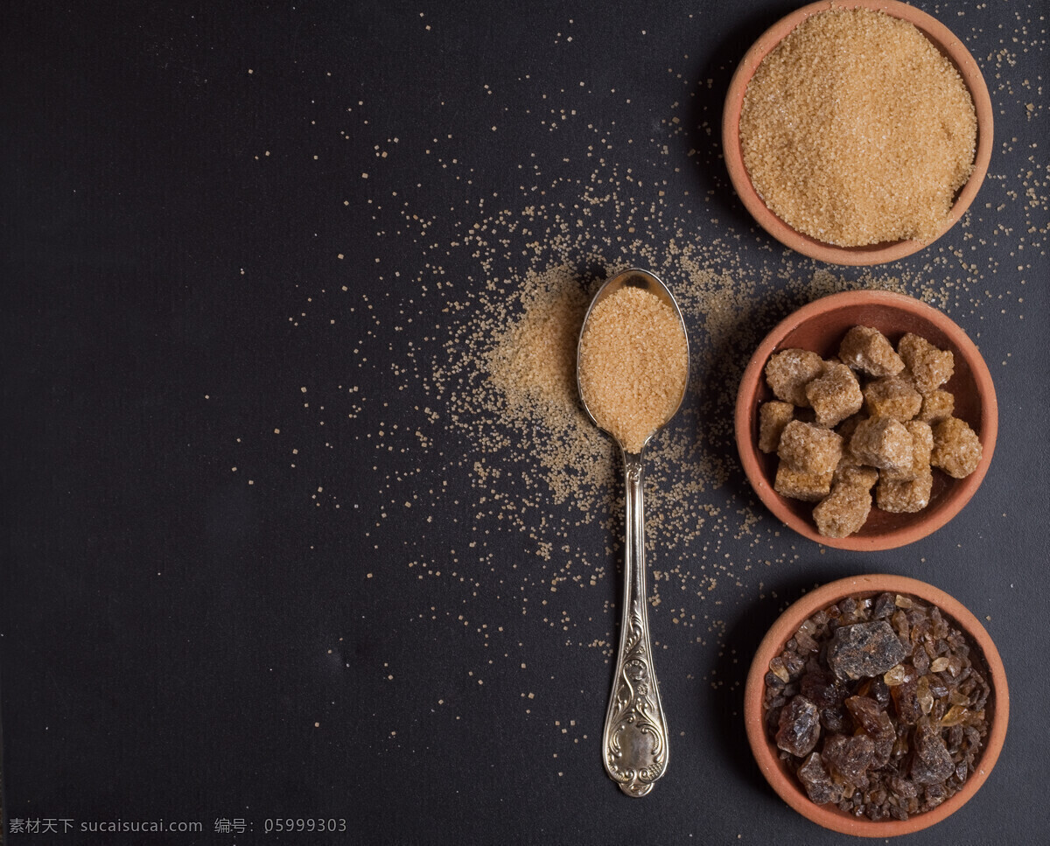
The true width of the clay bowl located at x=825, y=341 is 0.070 metres.
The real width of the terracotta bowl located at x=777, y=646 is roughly 0.072 metres.
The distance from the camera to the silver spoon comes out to 0.214 metres.
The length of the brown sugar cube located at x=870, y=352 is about 0.018 metres.
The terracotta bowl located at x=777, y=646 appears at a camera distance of 0.202 metres.
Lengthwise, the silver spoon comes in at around 0.151 metres.
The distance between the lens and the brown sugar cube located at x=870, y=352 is 0.193 metres.
